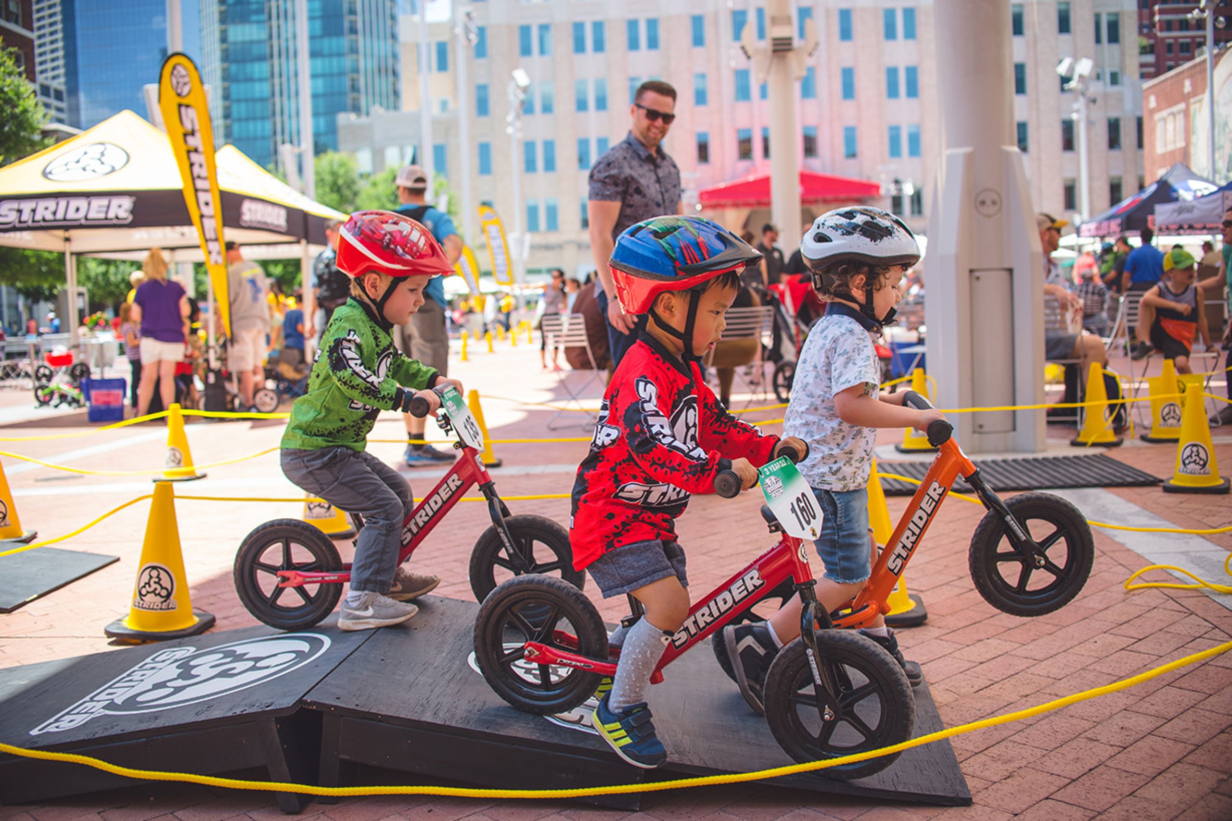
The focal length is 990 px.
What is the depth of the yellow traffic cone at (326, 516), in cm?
634.8
